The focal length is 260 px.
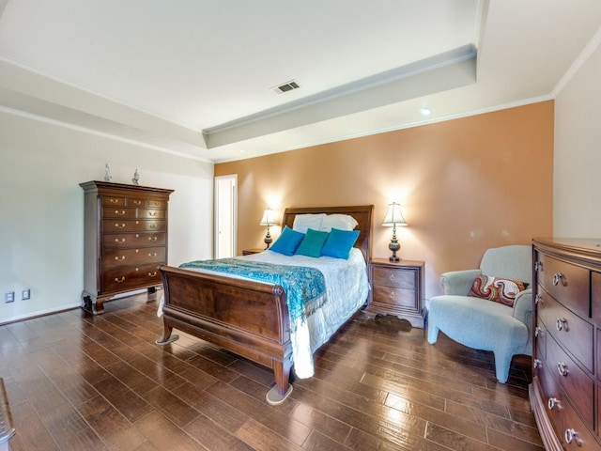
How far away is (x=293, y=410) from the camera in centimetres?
170

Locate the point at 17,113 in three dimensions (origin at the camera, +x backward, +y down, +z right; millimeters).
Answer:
(-3086, -1335, -3369)

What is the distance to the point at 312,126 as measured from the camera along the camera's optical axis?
3480 millimetres

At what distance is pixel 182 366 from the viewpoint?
2188 mm

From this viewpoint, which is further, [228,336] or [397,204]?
[397,204]

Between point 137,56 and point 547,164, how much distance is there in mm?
4249

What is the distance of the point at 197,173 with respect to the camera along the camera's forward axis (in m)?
5.21

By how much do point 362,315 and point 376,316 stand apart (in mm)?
180

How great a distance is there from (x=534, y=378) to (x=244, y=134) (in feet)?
13.7

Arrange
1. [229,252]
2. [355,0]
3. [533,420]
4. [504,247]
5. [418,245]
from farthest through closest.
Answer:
[229,252] > [418,245] > [504,247] > [355,0] > [533,420]

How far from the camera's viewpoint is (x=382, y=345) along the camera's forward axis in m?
2.58

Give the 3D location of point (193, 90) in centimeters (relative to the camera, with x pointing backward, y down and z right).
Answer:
(-315, -164, -130)

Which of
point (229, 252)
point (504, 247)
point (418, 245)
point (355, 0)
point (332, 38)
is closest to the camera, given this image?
point (355, 0)

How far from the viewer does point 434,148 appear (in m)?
3.25

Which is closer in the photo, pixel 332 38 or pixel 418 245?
pixel 332 38

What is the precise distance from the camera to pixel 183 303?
2.46 meters

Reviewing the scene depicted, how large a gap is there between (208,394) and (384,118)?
11.0 feet

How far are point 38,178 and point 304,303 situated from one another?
374cm

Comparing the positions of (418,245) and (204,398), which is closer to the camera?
(204,398)

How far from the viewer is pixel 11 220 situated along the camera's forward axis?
3.08 meters

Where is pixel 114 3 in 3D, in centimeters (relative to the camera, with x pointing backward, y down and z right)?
(-193, -165, -139)

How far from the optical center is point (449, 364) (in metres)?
2.22

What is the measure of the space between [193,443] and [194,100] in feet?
11.6
